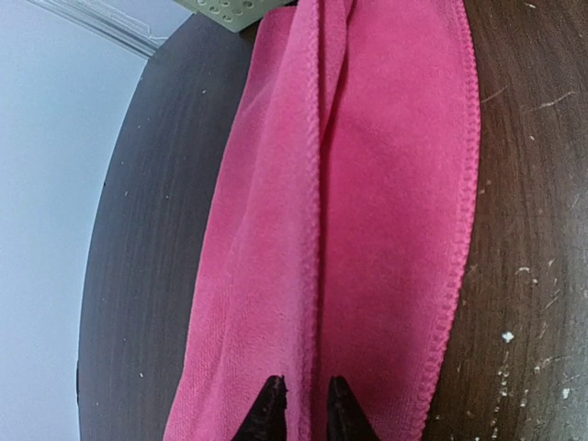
Input: Is it the case that pixel (277, 20) lies farther from the camera than the pink towel at pixel (367, 231)?
Options: No | Yes
Output: Yes
Input: What depth would a depth sensor at the camera report for pixel (398, 51)?
Options: 27.0 centimetres | 57.0 centimetres | 12.8 centimetres
Output: 12.8 centimetres
Input: camera-to-pixel (52, 322) minus camera-to-pixel (561, 121)?
Options: 30.6 centimetres | 63.6 centimetres
Output: 30.6 centimetres
Input: Depth-wise, pixel (513, 163) or pixel (238, 19): which comes first?
Options: pixel (513, 163) | pixel (238, 19)
Output: pixel (513, 163)
Input: please estimate depth for pixel (355, 209)
Options: 7.5 centimetres | 33.2 centimetres | 12.3 centimetres | 20.2 centimetres
Output: 12.3 centimetres
Input: how far is pixel (238, 19) from pixel (513, 163) in real life
Options: 13.5 centimetres | 51.2 centimetres | 26.3 centimetres
Output: 26.3 centimetres
